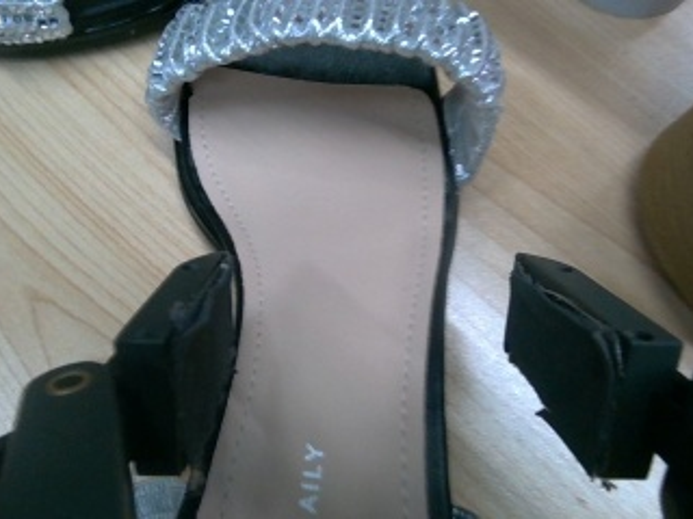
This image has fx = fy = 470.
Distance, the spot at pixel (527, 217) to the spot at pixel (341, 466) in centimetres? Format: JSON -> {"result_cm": 9.5}
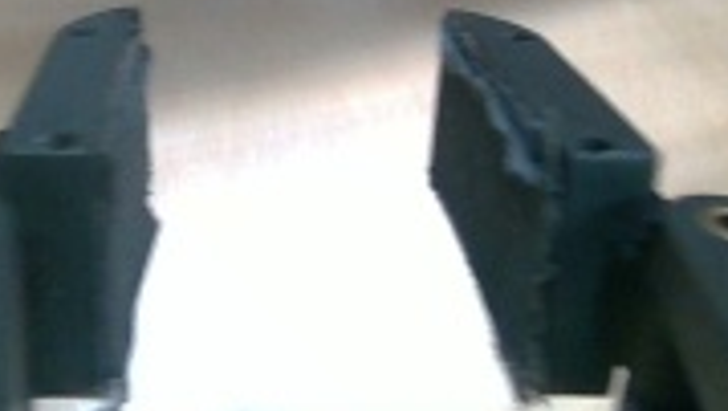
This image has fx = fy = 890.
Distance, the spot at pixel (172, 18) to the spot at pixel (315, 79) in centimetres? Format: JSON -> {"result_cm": 3.2}
